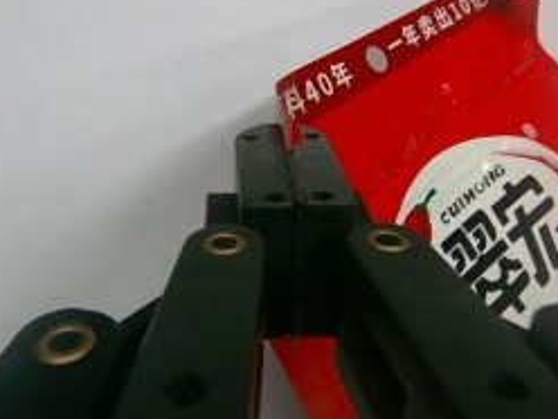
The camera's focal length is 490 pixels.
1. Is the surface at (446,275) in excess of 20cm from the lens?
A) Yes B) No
B)
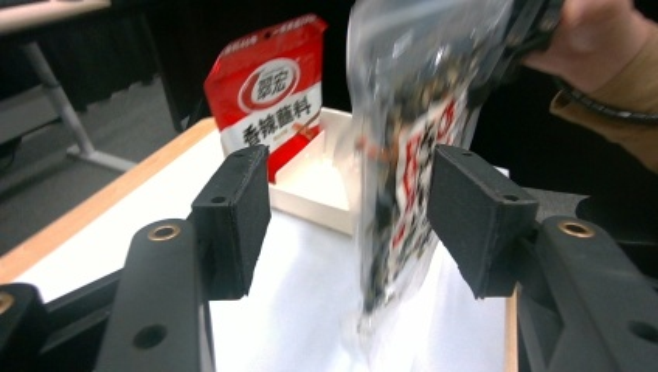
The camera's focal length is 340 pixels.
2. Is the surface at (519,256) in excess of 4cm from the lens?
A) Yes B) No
A)
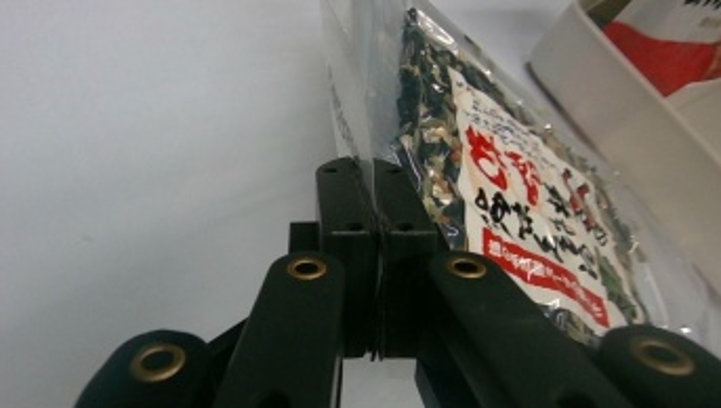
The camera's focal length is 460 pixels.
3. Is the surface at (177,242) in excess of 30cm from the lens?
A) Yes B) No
B)
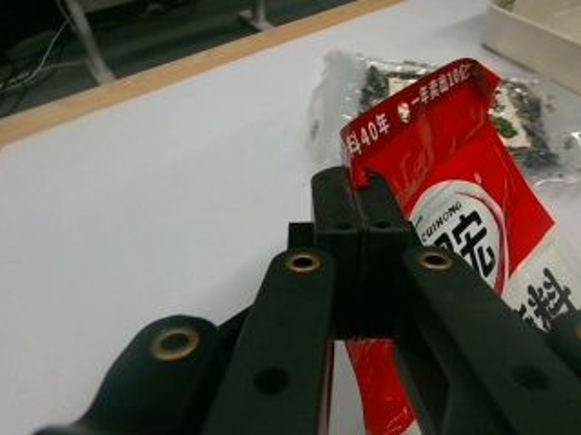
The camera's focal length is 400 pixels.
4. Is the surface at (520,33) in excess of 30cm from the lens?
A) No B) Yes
B)
